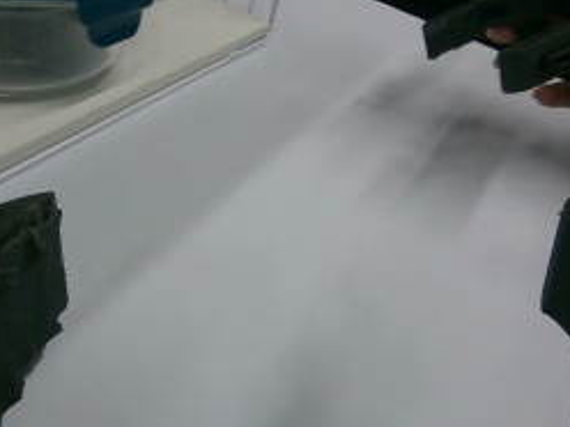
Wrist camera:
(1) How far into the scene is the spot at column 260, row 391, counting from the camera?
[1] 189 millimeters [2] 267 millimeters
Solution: 1
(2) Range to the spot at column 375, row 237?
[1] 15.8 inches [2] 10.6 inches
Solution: 2
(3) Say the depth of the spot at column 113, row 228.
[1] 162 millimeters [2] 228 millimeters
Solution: 2
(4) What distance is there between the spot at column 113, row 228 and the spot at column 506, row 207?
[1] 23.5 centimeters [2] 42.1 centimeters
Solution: 1
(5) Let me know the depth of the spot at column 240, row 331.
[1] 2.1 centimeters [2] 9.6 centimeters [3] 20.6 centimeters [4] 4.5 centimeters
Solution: 3
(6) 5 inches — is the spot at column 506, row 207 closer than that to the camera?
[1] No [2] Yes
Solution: 1
